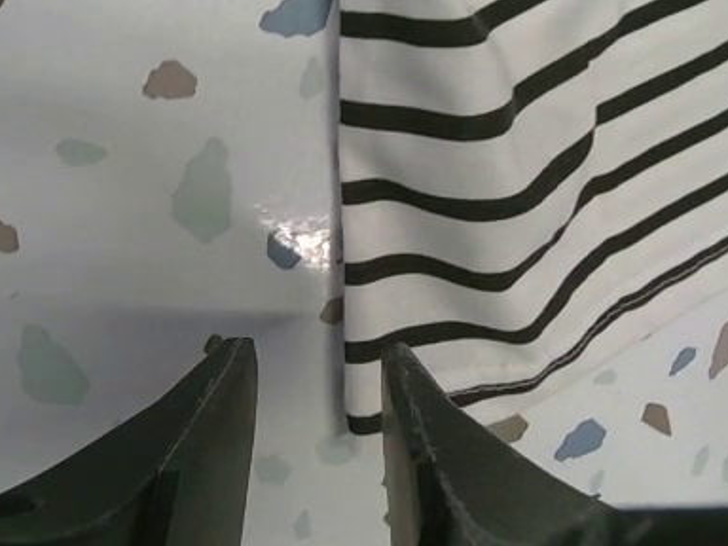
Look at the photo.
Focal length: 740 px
**Question:** Give me the depth of the surface at (586, 330). Give it in centimeters. Tell me briefly.
**Answer:** It's about 20.8 centimeters away.

**Question:** Okay, the surface at (719, 232) versus the surface at (6, 222): which one's closer to the camera? Tell me briefly.
**Answer:** The surface at (6, 222) is nearer the lens.

**Question:** what depth is the surface at (262, 182) at
Give it in centimeters. Tell me briefly.
**Answer:** I'd say 15.3 centimeters.

**Question:** What depth would a depth sensor at the camera report for the surface at (385, 127) in centimeters? Tell me briefly.
**Answer:** 15.8 centimeters from the camera.

